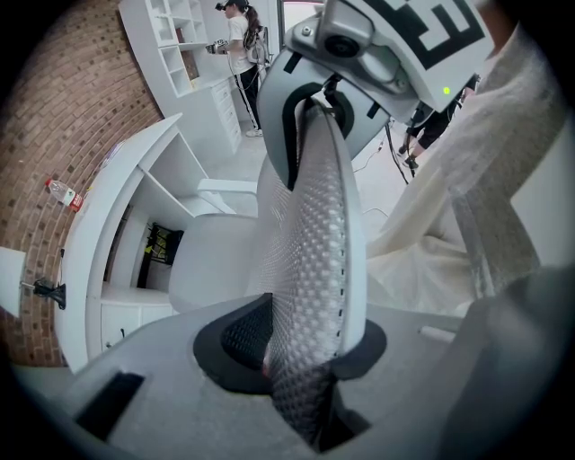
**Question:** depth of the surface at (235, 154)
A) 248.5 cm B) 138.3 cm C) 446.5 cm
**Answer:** B

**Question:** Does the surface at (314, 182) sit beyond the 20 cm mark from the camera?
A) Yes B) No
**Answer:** B

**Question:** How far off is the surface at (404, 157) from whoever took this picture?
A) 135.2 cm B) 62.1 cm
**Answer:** A

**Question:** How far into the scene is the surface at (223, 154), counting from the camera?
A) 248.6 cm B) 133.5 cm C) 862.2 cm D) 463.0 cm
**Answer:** B

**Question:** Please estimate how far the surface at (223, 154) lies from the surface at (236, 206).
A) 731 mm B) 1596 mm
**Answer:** A

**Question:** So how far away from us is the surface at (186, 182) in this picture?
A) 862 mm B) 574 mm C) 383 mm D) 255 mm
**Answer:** A

